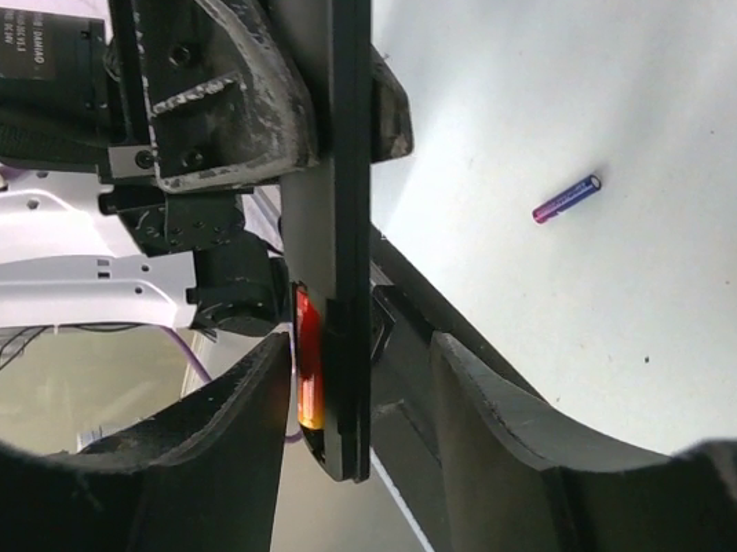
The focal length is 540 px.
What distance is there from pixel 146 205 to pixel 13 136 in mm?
75

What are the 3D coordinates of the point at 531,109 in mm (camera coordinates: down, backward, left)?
(-107, -347, -104)

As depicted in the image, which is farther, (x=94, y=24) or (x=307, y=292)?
(x=94, y=24)

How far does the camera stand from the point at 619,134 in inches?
11.65

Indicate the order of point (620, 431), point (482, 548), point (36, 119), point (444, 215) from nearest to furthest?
1. point (482, 548)
2. point (36, 119)
3. point (620, 431)
4. point (444, 215)

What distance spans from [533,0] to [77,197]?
30.0cm

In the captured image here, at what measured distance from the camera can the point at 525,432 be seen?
7.9cm

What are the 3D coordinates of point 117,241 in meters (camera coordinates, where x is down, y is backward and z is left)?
(-0.019, -0.302, 0.142)

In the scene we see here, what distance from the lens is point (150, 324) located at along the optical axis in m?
0.413

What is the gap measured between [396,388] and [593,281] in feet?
0.656

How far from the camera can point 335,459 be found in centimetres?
13.8

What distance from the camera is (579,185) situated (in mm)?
307

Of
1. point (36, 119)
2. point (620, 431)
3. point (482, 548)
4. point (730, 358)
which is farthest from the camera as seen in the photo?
point (620, 431)

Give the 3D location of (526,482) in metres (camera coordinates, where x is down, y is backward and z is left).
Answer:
(0.022, -0.058, -0.017)

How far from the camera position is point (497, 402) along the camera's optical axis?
0.305ft

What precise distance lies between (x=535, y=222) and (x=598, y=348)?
8.8 cm

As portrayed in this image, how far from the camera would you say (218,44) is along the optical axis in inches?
5.34

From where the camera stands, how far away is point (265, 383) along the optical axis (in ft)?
0.345

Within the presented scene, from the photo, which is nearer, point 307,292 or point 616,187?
point 307,292

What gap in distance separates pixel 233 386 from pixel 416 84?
0.392m

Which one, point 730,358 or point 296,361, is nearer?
point 296,361

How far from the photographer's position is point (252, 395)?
0.097 metres

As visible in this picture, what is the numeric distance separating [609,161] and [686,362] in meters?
0.115
